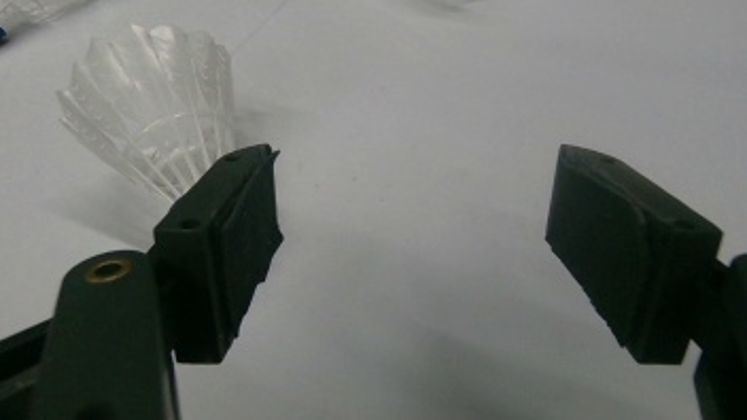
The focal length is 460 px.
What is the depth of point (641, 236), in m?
0.072
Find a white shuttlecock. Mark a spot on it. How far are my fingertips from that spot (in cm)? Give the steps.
Where the fingertips would meet: at (413, 192), depth ≈ 11.2 cm
White shuttlecock: at (147, 96), depth ≈ 15.0 cm
Forward = object depth − fingertip depth = 15.0 − 11.2 = 3.8 cm
Right of the fingertips ≈ -8.4 cm
Down from the fingertips ≈ -2.9 cm
Total distance = √(forward² + right² + down²) = √(3.8² + (-8.4)² + (-2.9)²) = 9.7 cm
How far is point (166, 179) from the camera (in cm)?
14.8
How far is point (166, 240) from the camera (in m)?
0.068
